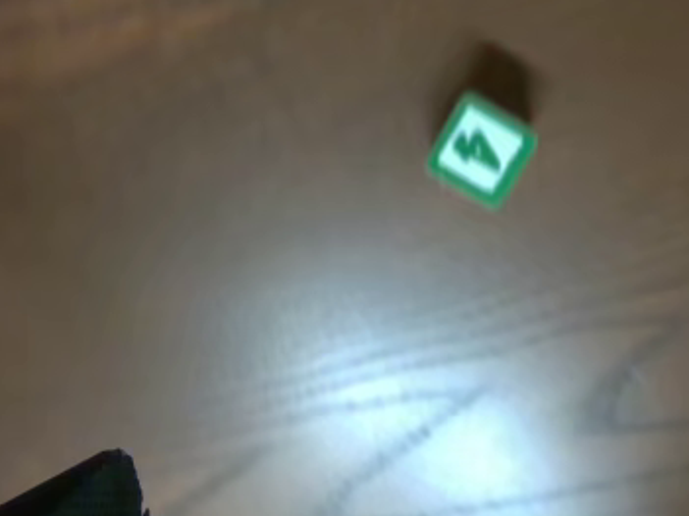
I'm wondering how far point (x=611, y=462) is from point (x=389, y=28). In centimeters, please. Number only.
21.0

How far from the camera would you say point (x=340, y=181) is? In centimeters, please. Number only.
26.0

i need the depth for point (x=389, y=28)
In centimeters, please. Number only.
23.9

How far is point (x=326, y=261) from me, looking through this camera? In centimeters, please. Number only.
27.2

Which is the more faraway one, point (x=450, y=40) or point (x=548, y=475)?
point (x=548, y=475)

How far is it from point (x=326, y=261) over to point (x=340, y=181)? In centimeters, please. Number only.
3.5

